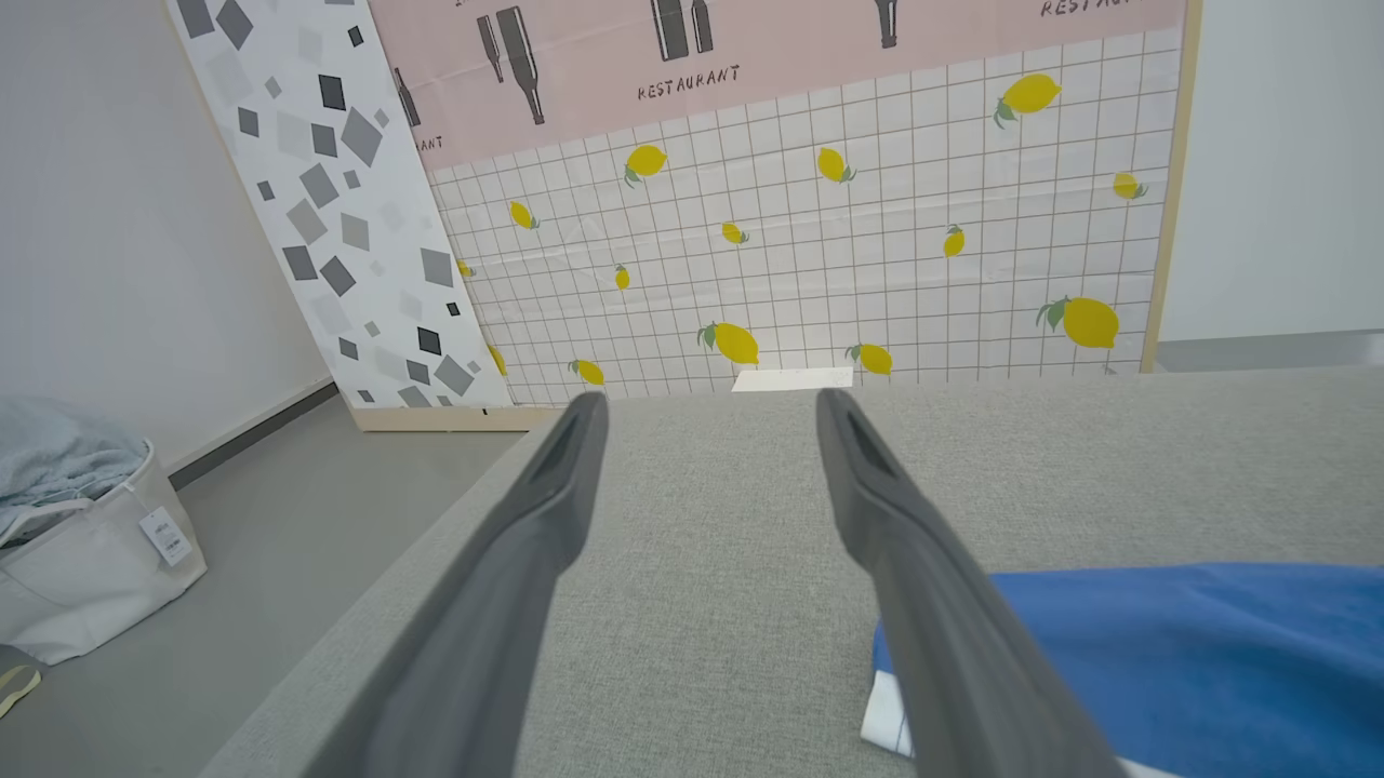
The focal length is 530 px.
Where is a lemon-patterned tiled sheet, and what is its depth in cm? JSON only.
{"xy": [895, 225], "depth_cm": 85.2}
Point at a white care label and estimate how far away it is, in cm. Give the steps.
Pixel: (165, 536)
Endpoints: (150, 514), (182, 559)
Size in the image = sqrt((182 - 150)^2 + (559 - 514)^2) = 55 px
Actual size: about 10.7 cm
Depth = focal length * actual size / size in the image = 530 * 10.7 / 55 = 103.1 cm
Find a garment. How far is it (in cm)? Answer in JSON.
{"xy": [1184, 684], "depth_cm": 18.6}
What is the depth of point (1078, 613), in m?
0.211
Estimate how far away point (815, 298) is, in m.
0.945
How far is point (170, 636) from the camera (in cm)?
91.1
